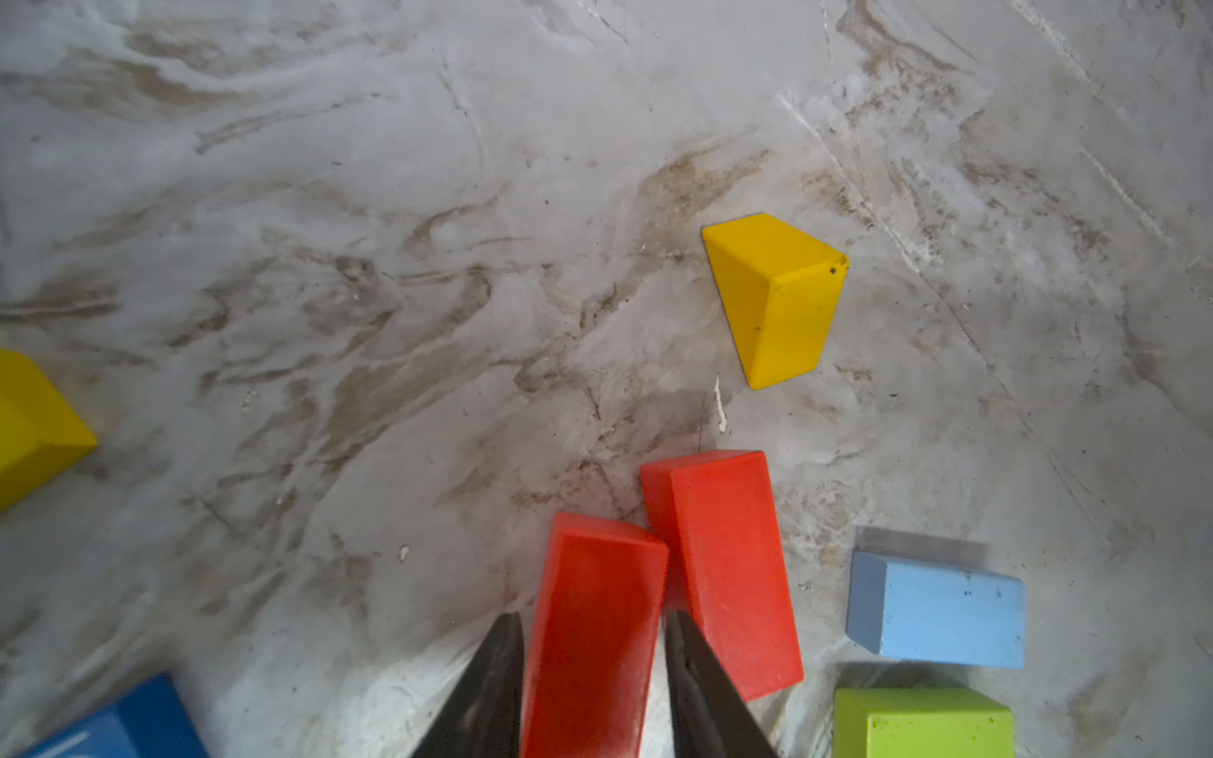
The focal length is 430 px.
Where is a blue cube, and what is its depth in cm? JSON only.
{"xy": [929, 611], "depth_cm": 14.7}
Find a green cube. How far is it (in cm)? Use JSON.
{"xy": [949, 722], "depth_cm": 14.5}
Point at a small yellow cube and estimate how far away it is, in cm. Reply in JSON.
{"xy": [781, 275], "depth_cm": 12.8}
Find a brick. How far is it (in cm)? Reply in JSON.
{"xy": [709, 501], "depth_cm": 11.7}
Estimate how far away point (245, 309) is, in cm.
12.3
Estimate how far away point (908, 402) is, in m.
0.169
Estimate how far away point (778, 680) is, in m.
0.117
